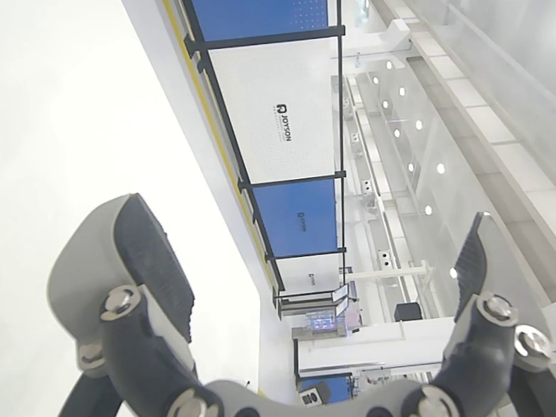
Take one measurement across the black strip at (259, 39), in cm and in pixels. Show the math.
True span ~ 104.9 cm
Endpoints: (193, 47), (345, 30)
Span in pixels = sqrt((345 - 193)**2 + (47 - 30)**2) = 153 px
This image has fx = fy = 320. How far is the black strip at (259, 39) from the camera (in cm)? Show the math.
Depth = focal length * true span / span in pixels = 320 * 104.9 / 153 = 219.4 cm
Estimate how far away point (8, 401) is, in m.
0.204
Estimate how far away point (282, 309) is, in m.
4.023
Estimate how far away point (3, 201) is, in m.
0.216
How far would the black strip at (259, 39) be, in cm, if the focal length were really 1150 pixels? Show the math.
Depth = focal length * true span / span in pixels = 1150 * 104.9 / 153 = 788.5 cm
